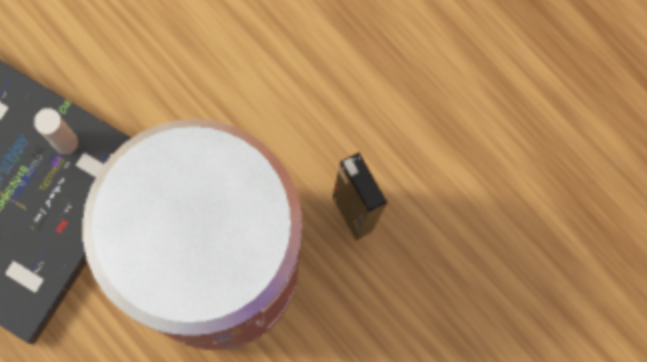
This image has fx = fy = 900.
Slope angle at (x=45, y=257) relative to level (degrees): 0
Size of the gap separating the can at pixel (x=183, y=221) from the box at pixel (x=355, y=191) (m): 0.024
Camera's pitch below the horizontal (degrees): 76
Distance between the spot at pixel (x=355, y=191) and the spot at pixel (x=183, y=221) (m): 0.080
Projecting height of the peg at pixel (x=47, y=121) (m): 0.033
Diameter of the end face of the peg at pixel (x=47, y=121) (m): 0.011
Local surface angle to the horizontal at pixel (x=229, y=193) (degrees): 0
